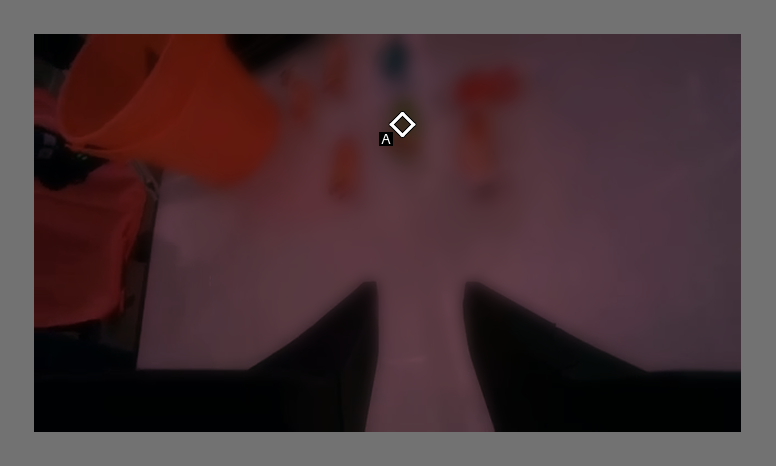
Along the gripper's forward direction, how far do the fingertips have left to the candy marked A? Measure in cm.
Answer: About 18.9 cm.
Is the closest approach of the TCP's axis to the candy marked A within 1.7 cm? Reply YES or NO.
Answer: NO.
